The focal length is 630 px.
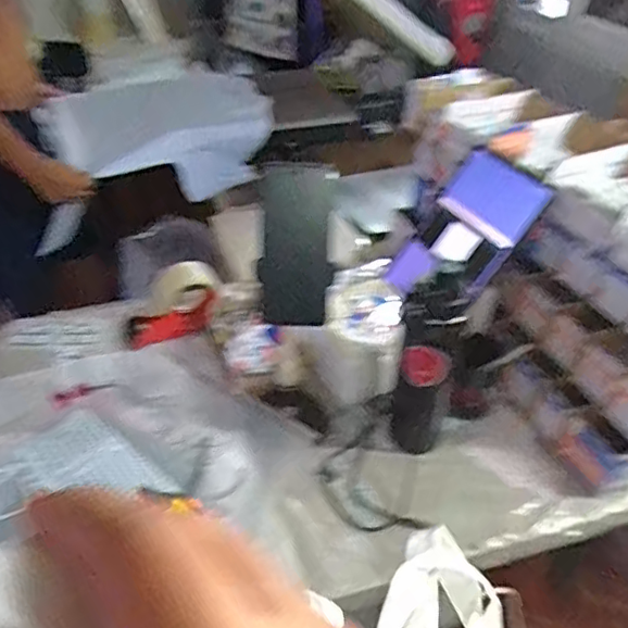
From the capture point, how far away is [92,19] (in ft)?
8.00

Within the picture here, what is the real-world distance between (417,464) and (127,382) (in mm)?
449

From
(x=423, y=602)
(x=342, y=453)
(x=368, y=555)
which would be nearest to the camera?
(x=423, y=602)

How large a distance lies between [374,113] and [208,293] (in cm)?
95.5

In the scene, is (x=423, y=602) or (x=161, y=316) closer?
(x=423, y=602)

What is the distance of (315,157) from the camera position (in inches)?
71.63

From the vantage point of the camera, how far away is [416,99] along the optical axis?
41.73 inches

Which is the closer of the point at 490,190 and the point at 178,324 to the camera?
the point at 490,190

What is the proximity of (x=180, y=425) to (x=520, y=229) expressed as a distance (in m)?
0.55

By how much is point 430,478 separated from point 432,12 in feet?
5.40

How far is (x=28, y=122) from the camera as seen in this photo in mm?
1562

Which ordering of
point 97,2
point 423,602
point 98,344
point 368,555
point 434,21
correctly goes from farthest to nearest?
point 97,2
point 434,21
point 98,344
point 368,555
point 423,602

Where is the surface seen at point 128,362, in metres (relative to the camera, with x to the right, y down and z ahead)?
(-0.292, 0.076, 0.992)

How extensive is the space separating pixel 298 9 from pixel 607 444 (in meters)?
2.13

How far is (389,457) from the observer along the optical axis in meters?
0.83

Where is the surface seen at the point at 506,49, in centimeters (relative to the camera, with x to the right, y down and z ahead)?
(54.9, -75.3, 179.1)

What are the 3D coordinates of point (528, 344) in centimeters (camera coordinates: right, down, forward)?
(29.4, 4.2, 86.2)

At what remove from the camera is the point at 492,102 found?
3.369 feet

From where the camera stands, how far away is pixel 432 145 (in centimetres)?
104.3

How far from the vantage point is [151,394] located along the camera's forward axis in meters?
0.94

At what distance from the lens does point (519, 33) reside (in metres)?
1.75

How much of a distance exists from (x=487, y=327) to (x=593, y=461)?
0.23 meters

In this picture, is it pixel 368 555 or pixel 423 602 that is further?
pixel 368 555
